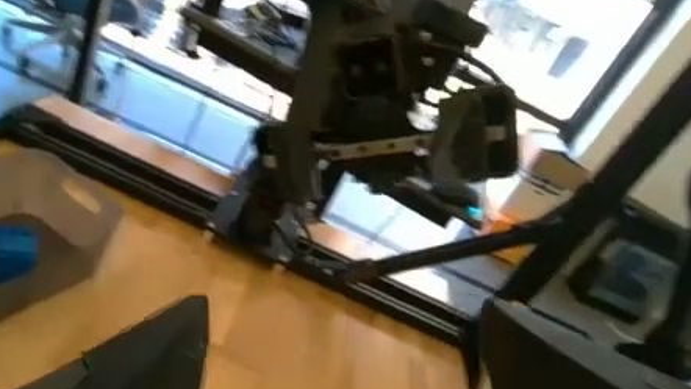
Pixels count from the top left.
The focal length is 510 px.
**Question:** For this image, determine the depth of the point at (266, 28).
1: 1851 millimetres
2: 1254 millimetres
3: 2733 millimetres
**Answer:** 2: 1254 millimetres

**Question:** Need the closer of the point at (3, 308) and the point at (243, 16) to the camera.
1: the point at (243, 16)
2: the point at (3, 308)
**Answer:** 2: the point at (3, 308)

**Question:** How far is the point at (78, 336) from where the picture was taken?
1: 317 millimetres
2: 470 millimetres
**Answer:** 2: 470 millimetres

